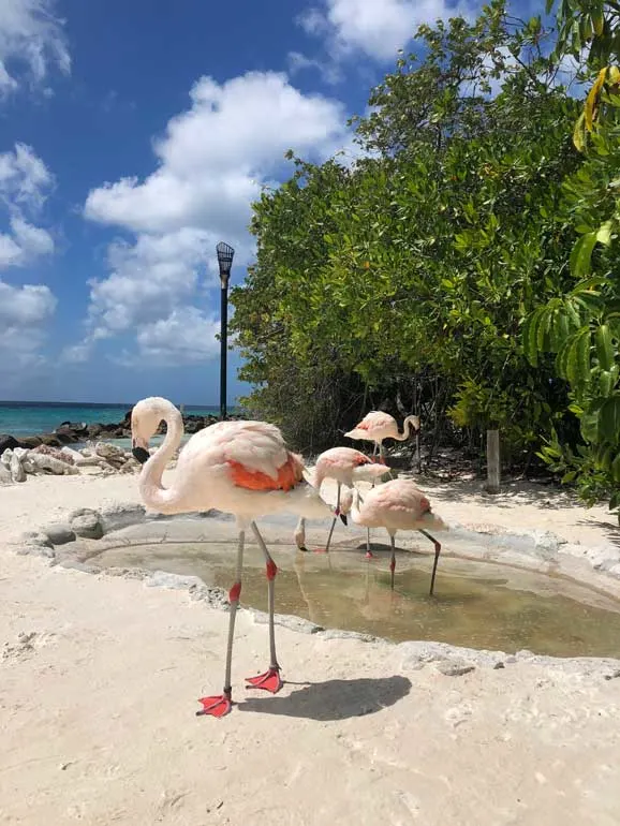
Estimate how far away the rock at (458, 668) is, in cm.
360.5
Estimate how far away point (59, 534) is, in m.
7.24
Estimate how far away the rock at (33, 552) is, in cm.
627.3
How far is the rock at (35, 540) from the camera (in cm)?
679.1
